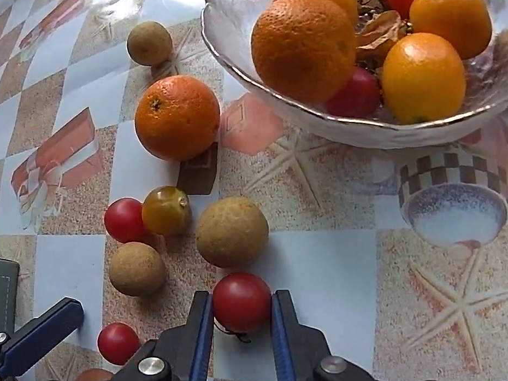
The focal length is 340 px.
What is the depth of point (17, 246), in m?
0.200
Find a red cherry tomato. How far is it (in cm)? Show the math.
Position in the image: (240, 297)
Endpoints: (241, 272), (241, 332)
Span in the image = 332 - 272 = 60 px
Actual span ≈ 2.2 cm
Depth = focal length × actual span / span in the image = 340 × 2.2 / 60 = 12.5 cm
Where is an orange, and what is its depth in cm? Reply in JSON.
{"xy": [449, 10], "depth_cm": 8.8}
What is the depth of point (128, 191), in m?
0.167
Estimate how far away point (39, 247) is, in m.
0.189
